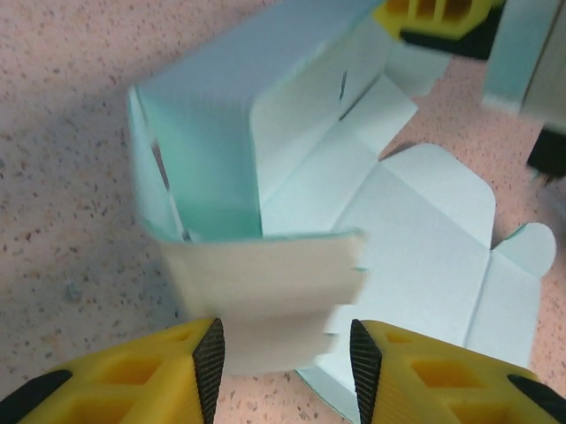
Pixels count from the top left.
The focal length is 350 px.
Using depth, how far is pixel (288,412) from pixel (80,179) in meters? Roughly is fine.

About 0.15 meters.

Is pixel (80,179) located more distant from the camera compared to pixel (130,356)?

Yep.

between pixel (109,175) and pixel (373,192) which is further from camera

Pixel (373,192).

